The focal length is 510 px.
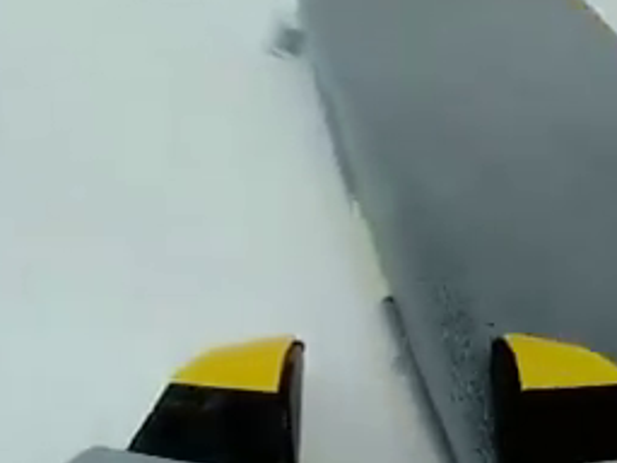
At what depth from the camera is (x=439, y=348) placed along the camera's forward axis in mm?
137

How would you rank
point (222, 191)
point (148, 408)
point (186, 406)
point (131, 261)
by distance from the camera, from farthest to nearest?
point (222, 191) → point (131, 261) → point (148, 408) → point (186, 406)

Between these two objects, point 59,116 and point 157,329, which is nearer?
point 157,329

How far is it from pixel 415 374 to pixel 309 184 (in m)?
0.080

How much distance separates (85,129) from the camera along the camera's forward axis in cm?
19.7

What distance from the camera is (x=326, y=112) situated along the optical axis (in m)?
0.212

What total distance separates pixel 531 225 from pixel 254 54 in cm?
15.4

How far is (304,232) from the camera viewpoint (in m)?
0.175

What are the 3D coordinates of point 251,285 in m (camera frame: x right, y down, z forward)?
(-0.018, 0.017, 0.161)

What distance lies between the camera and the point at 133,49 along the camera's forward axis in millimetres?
233

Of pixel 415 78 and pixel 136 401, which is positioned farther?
pixel 415 78

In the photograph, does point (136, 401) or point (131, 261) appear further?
point (131, 261)

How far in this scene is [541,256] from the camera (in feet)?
0.472

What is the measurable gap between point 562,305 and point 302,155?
11.0cm

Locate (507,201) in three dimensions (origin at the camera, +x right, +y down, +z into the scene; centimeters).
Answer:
(6.4, -0.8, 15.6)

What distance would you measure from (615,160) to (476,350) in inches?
3.87

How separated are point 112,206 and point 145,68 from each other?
3.23 inches

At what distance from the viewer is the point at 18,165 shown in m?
0.183

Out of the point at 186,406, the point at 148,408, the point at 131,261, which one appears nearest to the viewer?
the point at 186,406

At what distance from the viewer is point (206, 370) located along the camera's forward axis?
0.100m

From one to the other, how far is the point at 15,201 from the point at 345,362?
0.430 feet

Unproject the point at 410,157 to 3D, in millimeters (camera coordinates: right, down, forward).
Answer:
(34, -24, 167)

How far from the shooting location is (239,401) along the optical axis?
0.091m
